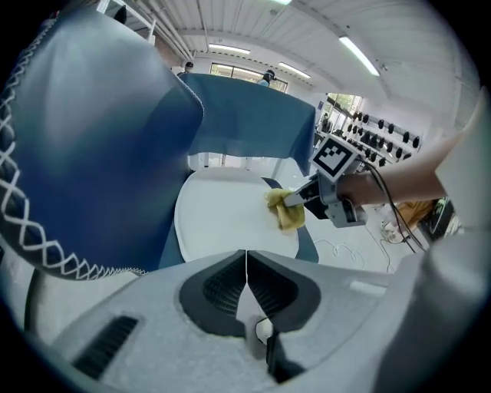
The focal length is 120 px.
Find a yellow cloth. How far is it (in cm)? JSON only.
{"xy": [290, 217], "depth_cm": 27.9}
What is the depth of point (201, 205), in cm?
28.3
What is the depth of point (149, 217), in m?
0.163
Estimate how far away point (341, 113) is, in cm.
463.3
